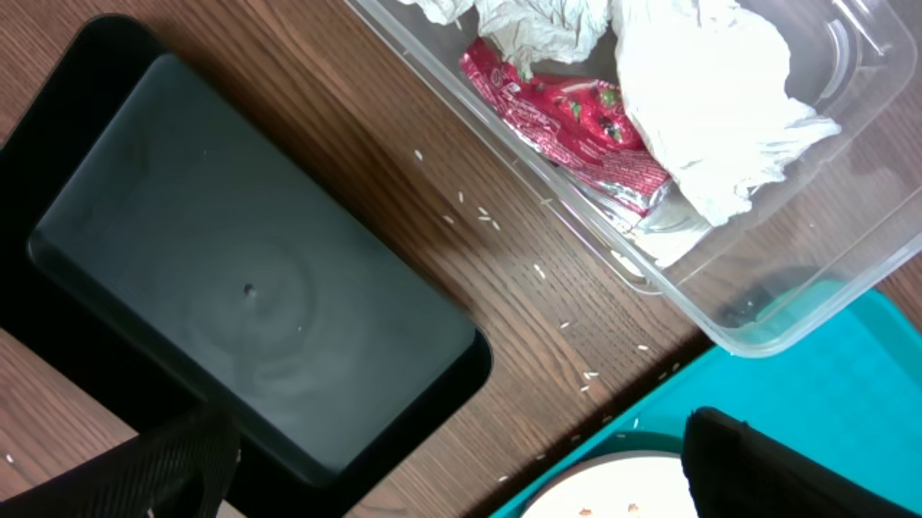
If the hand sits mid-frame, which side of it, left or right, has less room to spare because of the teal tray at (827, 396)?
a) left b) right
b)
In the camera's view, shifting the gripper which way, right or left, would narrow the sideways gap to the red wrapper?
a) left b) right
b)
